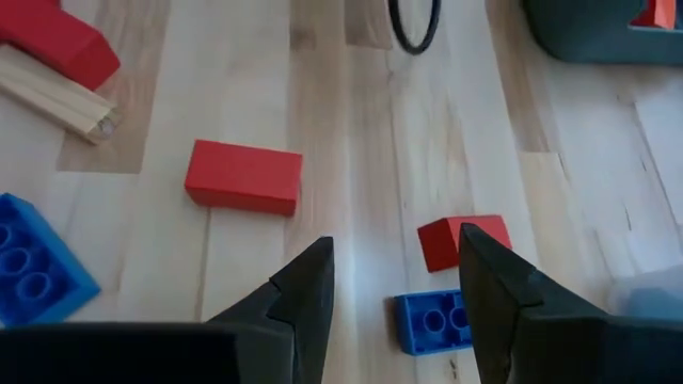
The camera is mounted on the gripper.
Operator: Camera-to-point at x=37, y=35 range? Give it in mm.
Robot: 195
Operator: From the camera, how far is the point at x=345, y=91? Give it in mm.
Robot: 256
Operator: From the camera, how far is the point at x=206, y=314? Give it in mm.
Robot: 190
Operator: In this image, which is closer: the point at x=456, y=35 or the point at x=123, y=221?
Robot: point at x=123, y=221
